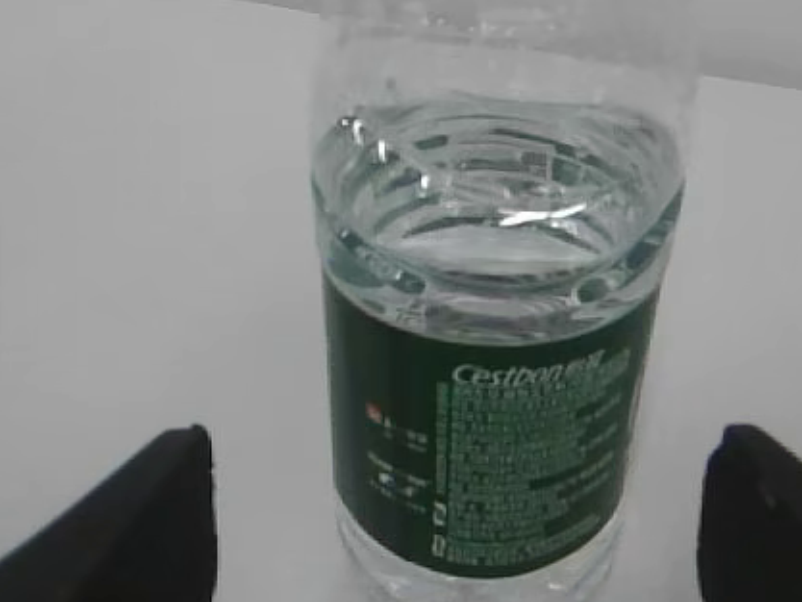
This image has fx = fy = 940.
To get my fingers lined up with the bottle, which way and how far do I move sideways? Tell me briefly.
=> 0.029m to the right to line up with the bottle.
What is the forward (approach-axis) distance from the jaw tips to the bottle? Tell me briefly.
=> Looks like 0.304m.
